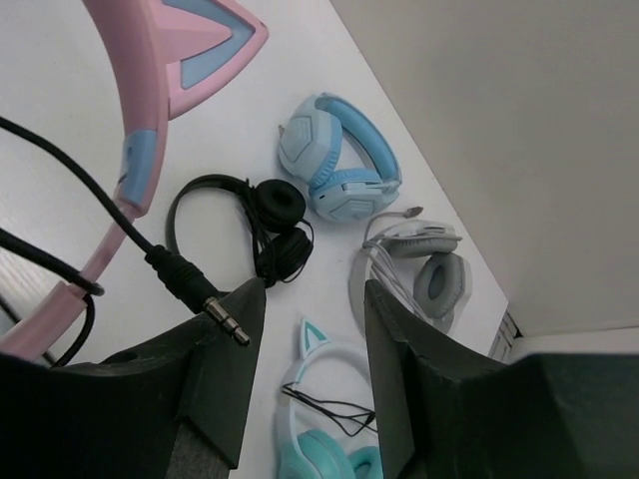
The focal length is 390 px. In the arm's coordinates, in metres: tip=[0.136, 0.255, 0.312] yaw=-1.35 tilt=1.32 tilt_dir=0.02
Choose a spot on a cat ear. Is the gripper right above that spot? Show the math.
Cat ear: pixel (312, 336)
Spot straight below the gripper: (136, 348)
Gap right in the image ≈ 0.196 m
Gap up in the image ≈ 0.027 m
Image right, in the arm's axes = (cos(yaw), sin(yaw)) = (cos(-1.35), sin(-1.35)) = (0.219, -0.976)
Image up, in the arm's axes = (-sin(yaw), cos(yaw)) = (0.976, 0.219)
Move = gap right × image right + gap up × image up = 0.196 × (0.219, -0.976) + 0.027 × (0.976, 0.219) = (0.069, -0.185) m
New position = tip + move = (0.136, 0.255) + (0.069, -0.185) = (0.205, 0.070) m
Distance to move = √(0.069² + (-0.185)²) = 0.197 m
Lined up (within 0.02 m)? 0.197 ≥ 0.02, so no
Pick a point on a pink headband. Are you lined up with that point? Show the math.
Pink headband: pixel (152, 37)
Spot straight below the gripper: (136, 348)
Gap right in the image ≈ -0.074 m (measured parallel to the ground, though from here the point appears right of the landing spot)
Gap up in the image ≈ 0.060 m
Image right, in the arm's axes = (cos(yaw), sin(yaw)) = (cos(-1.35), sin(-1.35)) = (0.219, -0.976)
Image up, in the arm's axes = (-sin(yaw), cos(yaw)) = (0.976, 0.219)
Move = gap right × image right + gap up × image up = -0.074 × (0.219, -0.976) + 0.060 × (0.976, 0.219) = (0.042, 0.085) m
New position = tip + move = (0.136, 0.255) + (0.042, 0.085) = (0.178, 0.340) m
Distance to move = √(0.042² + 0.085²) = 0.095 m
Lined up (within 0.02 m)? 0.095 ≥ 0.02, so no
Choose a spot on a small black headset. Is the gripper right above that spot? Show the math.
Small black headset: pixel (274, 205)
Spot straight below the gripper: (136, 348)
Gap right in the image ≈ 0.116 m
Gap up in the image ≈ 0.172 m
Image right, in the arm's axes = (cos(yaw), sin(yaw)) = (cos(-1.35), sin(-1.35)) = (0.219, -0.976)
Image up, in the arm's axes = (-sin(yaw), cos(yaw)) = (0.976, 0.219)
Move = gap right × image right + gap up × image up = 0.116 × (0.219, -0.976) + 0.172 × (0.976, 0.219) = (0.193, -0.076) m
New position = tip + move = (0.136, 0.255) + (0.193, -0.076) = (0.329, 0.179) m
Distance to move = √(0.193² + (-0.076)²) = 0.207 m
Lined up (within 0.02 m)? 0.207 ≥ 0.02, so no
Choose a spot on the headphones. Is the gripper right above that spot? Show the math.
Headphones: pixel (344, 195)
Spot straight below the gripper: (136, 348)
Gap right in the image ≈ 0.203 m
Gap up in the image ≈ 0.200 m
Image right, in the arm's axes = (cos(yaw), sin(yaw)) = (cos(-1.35), sin(-1.35)) = (0.219, -0.976)
Image up, in the arm's axes = (-sin(yaw), cos(yaw)) = (0.976, 0.219)
Move = gap right × image right + gap up × image up = 0.203 × (0.219, -0.976) + 0.200 × (0.976, 0.219) = (0.240, -0.154) m
New position = tip + move = (0.136, 0.255) + (0.240, -0.154) = (0.376, 0.101) m
Distance to move = √(0.240² + (-0.154)²) = 0.285 m
Lined up (within 0.02 m)? 0.285 ≥ 0.02, so no
